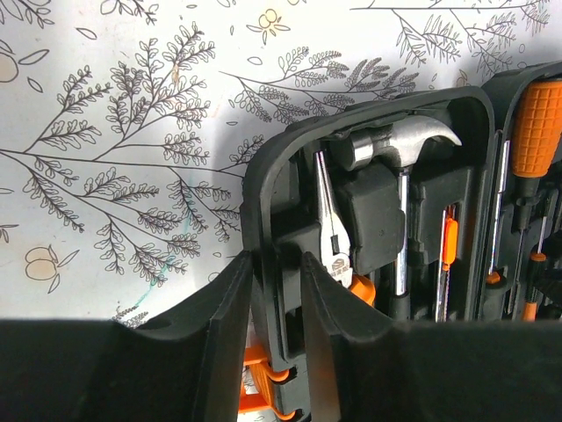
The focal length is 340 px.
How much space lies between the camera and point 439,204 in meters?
0.187

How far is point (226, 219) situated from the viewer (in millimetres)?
156

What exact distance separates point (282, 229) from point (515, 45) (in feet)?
0.675

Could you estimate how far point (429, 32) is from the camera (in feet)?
0.595

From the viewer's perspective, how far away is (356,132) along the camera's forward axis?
0.480ft

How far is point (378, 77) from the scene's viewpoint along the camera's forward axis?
174mm

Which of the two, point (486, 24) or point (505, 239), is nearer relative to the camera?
point (486, 24)

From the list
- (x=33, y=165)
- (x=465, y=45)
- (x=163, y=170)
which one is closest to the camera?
(x=33, y=165)

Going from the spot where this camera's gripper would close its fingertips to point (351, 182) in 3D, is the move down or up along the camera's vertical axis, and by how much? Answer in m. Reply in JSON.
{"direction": "up", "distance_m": 0.034}

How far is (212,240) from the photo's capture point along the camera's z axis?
0.156m

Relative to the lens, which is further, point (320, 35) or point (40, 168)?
point (320, 35)

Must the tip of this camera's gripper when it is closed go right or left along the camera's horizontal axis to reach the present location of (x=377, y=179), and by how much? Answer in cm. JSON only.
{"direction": "right", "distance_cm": 4.8}

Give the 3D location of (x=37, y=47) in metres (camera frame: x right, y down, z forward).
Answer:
(-0.077, -0.053, 0.106)

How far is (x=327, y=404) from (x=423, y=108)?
141 mm

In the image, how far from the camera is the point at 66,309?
134mm

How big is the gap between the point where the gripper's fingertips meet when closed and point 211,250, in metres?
0.031

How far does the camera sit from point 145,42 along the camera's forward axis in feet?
0.394

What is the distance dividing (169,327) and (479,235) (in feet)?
0.650

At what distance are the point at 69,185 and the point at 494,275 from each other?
26.8 cm

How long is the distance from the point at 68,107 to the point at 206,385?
0.347ft

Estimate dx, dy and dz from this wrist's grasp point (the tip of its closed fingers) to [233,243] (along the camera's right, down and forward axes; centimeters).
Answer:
(-2.0, -0.6, 1.3)

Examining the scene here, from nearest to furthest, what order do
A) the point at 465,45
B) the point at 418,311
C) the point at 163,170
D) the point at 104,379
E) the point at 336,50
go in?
1. the point at 104,379
2. the point at 163,170
3. the point at 336,50
4. the point at 465,45
5. the point at 418,311

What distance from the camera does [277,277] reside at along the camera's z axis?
0.458 feet

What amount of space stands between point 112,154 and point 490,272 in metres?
0.252

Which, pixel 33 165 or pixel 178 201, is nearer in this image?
pixel 33 165

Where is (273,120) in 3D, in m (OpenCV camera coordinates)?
(-0.004, -0.042, 0.153)

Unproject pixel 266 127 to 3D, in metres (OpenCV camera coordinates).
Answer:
(-0.007, -0.039, 0.152)
